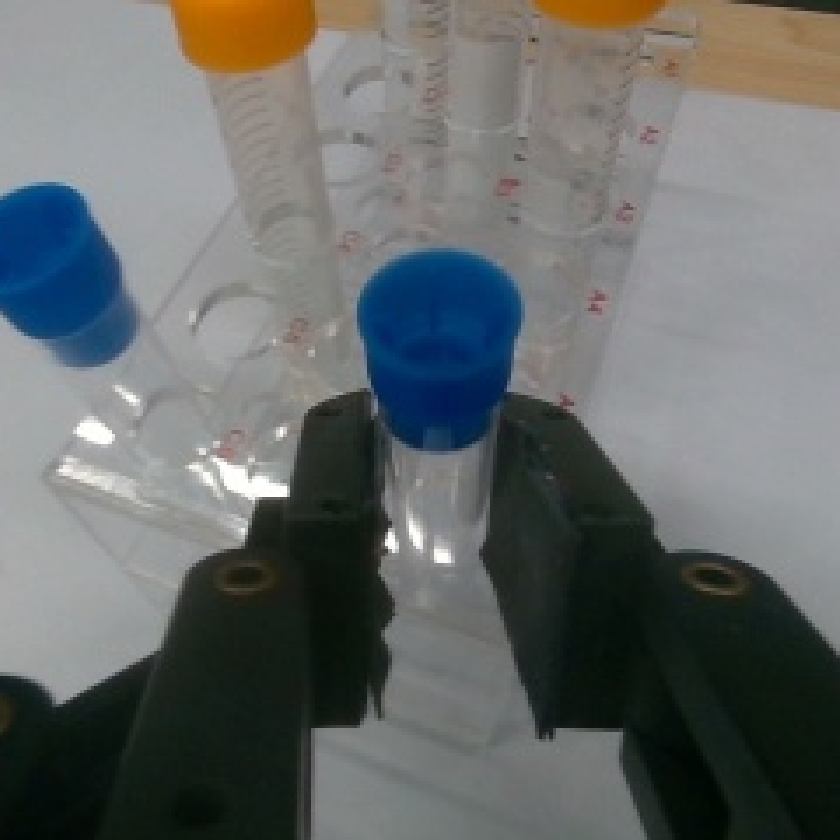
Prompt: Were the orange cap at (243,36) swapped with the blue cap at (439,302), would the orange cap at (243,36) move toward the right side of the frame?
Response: Yes

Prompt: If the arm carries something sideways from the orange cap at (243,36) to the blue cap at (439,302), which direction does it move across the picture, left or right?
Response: Right

